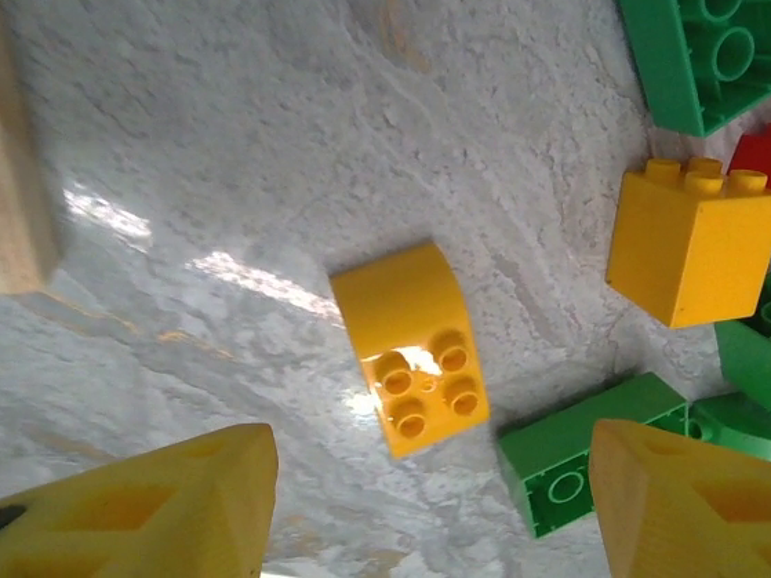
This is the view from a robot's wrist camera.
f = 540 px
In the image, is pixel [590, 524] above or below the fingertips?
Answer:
below
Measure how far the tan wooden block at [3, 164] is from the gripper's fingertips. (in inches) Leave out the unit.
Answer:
4.1
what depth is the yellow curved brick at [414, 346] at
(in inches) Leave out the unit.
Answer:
5.6
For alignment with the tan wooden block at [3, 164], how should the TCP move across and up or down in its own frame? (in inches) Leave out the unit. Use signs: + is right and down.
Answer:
(-3.5, -1.6)
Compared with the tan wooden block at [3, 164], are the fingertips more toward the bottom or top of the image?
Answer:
bottom
